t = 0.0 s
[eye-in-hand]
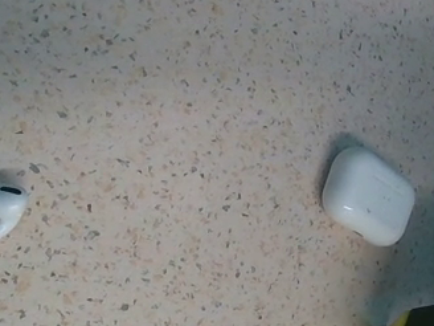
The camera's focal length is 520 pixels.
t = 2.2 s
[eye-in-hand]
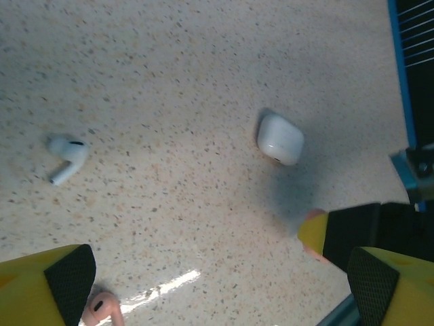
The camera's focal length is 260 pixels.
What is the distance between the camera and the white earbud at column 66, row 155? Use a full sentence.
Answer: The depth of the white earbud at column 66, row 155 is 16.5 cm.
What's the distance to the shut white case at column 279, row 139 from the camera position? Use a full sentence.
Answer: From the viewpoint of this photo, the shut white case at column 279, row 139 is 27.0 cm away.
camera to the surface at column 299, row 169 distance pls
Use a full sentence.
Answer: The surface at column 299, row 169 appears at a camera distance of 31.5 cm.
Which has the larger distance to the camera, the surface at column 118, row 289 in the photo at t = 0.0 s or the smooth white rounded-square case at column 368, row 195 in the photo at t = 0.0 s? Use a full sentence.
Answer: When the surface at column 118, row 289 in the photo at t = 0.0 s and the smooth white rounded-square case at column 368, row 195 in the photo at t = 0.0 s are compared by camera distance, the farther is the smooth white rounded-square case at column 368, row 195 in the photo at t = 0.0 s.
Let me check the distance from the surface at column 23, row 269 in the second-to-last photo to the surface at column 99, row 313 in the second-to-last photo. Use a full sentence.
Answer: The 3D distance between the surface at column 23, row 269 in the second-to-last photo and the surface at column 99, row 313 in the second-to-last photo comes to 4.0 cm.
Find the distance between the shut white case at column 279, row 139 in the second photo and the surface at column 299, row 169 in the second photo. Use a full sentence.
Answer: The distance of the shut white case at column 279, row 139 in the second photo from the surface at column 299, row 169 in the second photo is about 6.5 cm.
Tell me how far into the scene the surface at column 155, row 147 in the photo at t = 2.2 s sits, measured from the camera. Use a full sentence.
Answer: Measured from the camera, the surface at column 155, row 147 in the photo at t = 2.2 s is 21.1 cm away.
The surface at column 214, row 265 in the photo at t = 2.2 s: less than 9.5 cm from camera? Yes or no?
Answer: no
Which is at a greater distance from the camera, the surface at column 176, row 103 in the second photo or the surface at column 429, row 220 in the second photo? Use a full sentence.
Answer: Of the surface at column 176, row 103 in the second photo and the surface at column 429, row 220 in the second photo, the more distant from the viewpoint is the surface at column 176, row 103 in the second photo.
